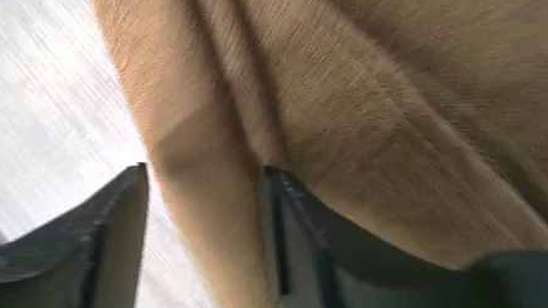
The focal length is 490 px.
the cloth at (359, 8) left-right relation to gripper: Right.
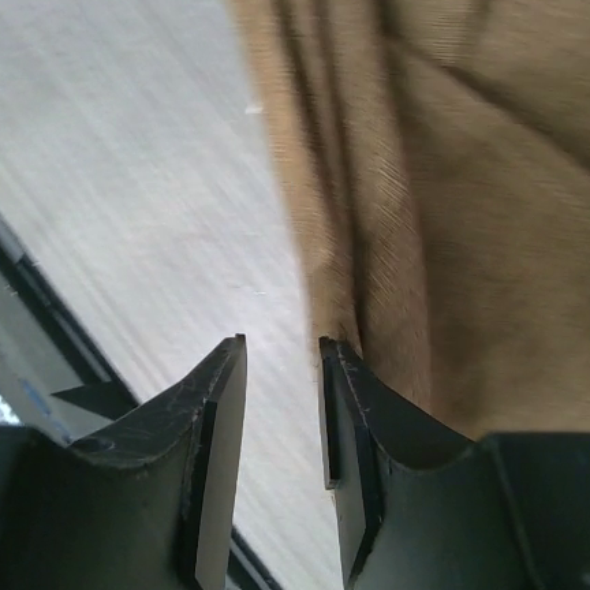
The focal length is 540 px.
the cloth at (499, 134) left-right relation to gripper: Right.
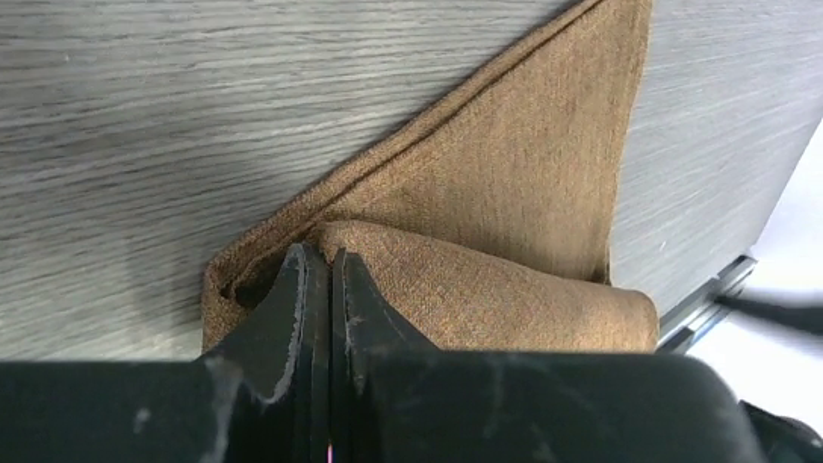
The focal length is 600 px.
the cloth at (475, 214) left-right relation to gripper: Right.
